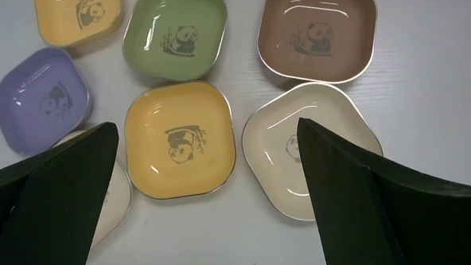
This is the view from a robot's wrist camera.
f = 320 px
Is the pixel column number of the purple panda plate seen at (42, 98) higher than that of the image's centre column? no
Suppose the planner flips the frame vertically. Which side, left or right, holds the brown plate seen at (317, 25)? right
